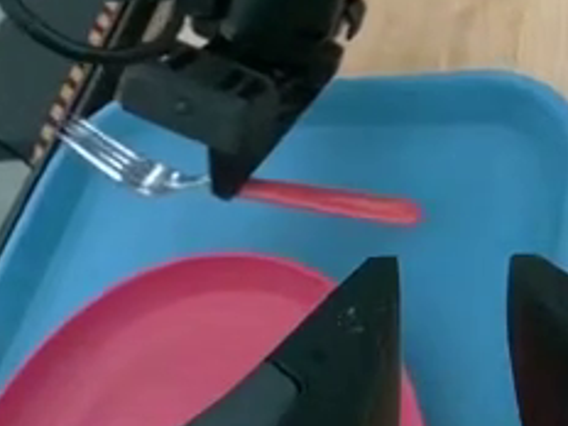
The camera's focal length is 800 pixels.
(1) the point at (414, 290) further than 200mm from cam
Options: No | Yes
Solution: Yes
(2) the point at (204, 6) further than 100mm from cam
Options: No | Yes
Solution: Yes
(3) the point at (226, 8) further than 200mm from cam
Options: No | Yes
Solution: Yes
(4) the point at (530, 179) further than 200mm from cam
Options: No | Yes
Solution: Yes
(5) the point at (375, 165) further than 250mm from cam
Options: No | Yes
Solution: Yes
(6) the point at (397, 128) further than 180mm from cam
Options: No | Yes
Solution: Yes
